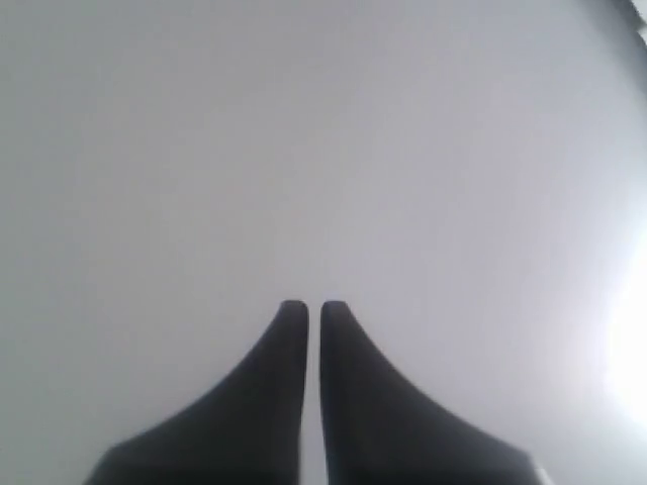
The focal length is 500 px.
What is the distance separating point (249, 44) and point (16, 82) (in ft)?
0.477

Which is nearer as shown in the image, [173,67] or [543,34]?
[173,67]

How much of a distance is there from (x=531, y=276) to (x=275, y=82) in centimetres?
27.4

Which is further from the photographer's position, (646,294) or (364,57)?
(646,294)

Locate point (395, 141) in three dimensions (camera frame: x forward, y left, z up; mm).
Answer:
(390, -58, 61)

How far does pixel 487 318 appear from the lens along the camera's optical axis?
0.421 metres

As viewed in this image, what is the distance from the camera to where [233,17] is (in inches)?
13.51

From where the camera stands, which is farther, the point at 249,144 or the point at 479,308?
the point at 479,308

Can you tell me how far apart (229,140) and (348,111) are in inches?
3.67

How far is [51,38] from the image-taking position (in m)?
0.305

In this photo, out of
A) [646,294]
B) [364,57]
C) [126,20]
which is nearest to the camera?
[126,20]

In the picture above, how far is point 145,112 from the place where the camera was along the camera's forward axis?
325 millimetres

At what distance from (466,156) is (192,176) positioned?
0.222 meters

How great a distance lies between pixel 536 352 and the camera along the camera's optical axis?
0.439 metres

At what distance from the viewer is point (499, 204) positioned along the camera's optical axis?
1.393ft

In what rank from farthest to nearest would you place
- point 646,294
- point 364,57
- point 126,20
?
point 646,294 > point 364,57 > point 126,20

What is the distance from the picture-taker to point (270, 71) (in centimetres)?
35.4

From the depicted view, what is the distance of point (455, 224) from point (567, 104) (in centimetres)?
15.9

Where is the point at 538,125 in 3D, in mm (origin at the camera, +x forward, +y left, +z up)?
(438, -189, 82)

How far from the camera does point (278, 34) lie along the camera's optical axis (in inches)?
14.00

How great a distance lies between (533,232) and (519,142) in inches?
3.12

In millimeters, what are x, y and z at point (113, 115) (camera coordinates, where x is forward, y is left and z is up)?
(318, 132, 66)

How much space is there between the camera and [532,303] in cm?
43.8
